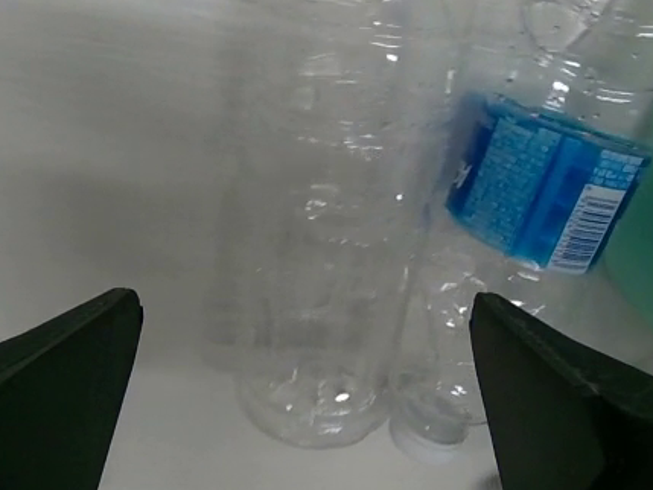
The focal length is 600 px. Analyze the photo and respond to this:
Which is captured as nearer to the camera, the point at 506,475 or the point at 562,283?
the point at 506,475

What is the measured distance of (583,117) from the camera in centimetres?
23.6

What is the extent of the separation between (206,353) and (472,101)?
0.504 ft

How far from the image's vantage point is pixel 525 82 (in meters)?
0.23

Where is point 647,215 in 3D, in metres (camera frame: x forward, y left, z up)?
(0.231, -0.125, 0.012)

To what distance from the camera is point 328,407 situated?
0.29m

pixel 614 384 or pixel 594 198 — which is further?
pixel 594 198

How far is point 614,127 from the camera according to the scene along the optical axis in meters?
0.24

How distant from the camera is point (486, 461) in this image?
329 millimetres

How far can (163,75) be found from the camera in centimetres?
20.4

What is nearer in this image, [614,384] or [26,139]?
[614,384]

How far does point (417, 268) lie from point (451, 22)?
4.01 inches

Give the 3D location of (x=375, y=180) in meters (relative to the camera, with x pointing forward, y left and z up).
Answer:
(0.236, -0.019, 0.026)

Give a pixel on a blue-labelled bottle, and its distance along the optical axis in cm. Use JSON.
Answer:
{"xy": [539, 178], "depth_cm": 19.5}

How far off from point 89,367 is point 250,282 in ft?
0.43

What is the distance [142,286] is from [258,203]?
2.33 inches

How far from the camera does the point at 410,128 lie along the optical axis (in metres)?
0.23

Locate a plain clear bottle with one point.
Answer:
(335, 172)

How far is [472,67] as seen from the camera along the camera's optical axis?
22.1 cm
